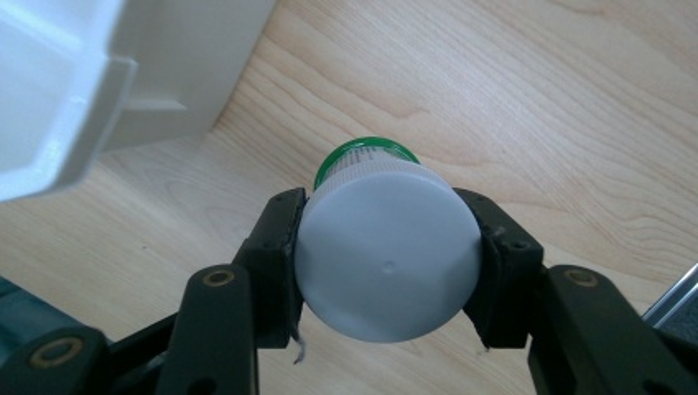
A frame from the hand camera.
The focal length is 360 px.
Which has more distance from the camera: the spot at pixel column 553, row 163 or the spot at pixel column 420, row 241?
The spot at pixel column 553, row 163.

Camera-to-spot at pixel column 432, row 183 range (inches)?
3.0 inches.

Does the spot at pixel column 494, row 254 fall at a range of less than 7 inches from the camera?
Yes.

Depth check: which is nearer the camera, the small bottle at pixel column 387, row 260 or the spot at pixel column 292, row 155?
The small bottle at pixel column 387, row 260.

